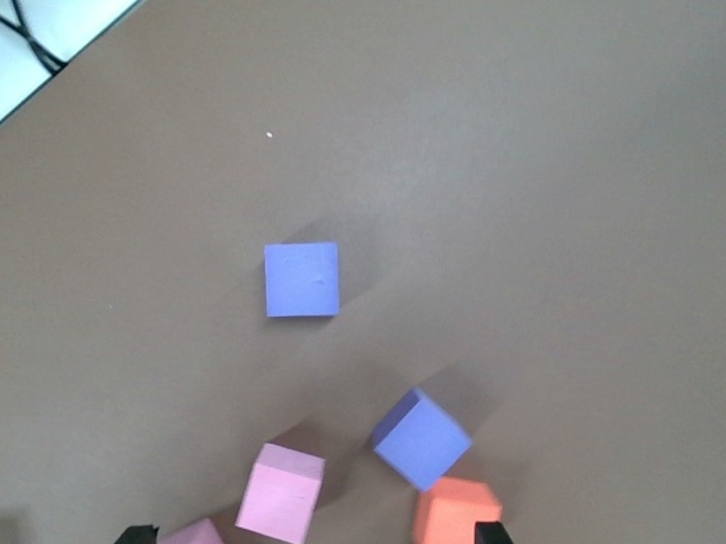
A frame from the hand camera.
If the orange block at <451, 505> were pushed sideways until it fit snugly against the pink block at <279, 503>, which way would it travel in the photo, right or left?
Left
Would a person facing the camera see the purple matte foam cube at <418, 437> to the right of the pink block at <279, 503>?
No
